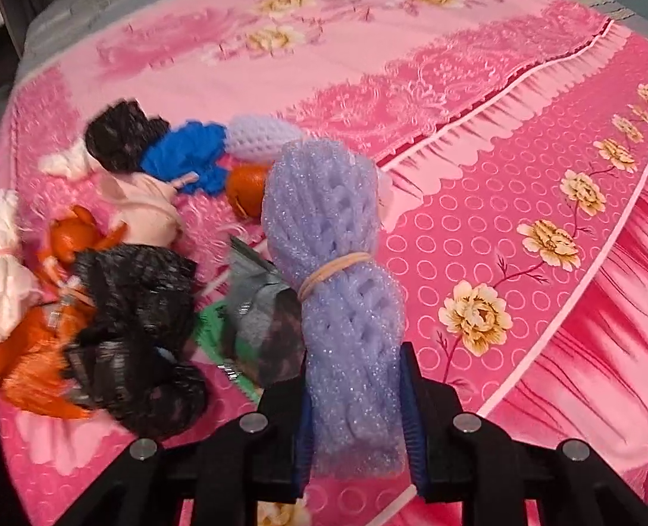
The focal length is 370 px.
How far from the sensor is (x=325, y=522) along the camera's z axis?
0.520 ft

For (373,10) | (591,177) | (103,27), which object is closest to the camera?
(591,177)

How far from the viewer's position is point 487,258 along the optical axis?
0.791 feet

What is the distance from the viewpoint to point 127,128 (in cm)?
28.1

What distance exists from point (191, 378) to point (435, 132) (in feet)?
0.939

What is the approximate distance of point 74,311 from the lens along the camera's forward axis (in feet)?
0.627

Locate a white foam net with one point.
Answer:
(262, 136)

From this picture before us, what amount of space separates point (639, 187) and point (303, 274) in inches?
14.07

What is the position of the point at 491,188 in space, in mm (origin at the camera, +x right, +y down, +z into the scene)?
(136, -62, 275)

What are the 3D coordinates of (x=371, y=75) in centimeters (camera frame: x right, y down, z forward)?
(5.0, -21.3, 37.5)

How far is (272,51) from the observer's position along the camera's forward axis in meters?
0.433

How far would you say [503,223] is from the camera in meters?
0.255

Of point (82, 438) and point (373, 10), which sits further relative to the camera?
point (373, 10)

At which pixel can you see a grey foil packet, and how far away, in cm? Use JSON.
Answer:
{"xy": [262, 308], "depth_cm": 18.1}

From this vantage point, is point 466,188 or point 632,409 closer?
point 632,409

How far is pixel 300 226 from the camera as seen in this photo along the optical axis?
0.130 metres

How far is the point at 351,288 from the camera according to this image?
0.120 meters

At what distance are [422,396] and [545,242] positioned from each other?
21.6 centimetres
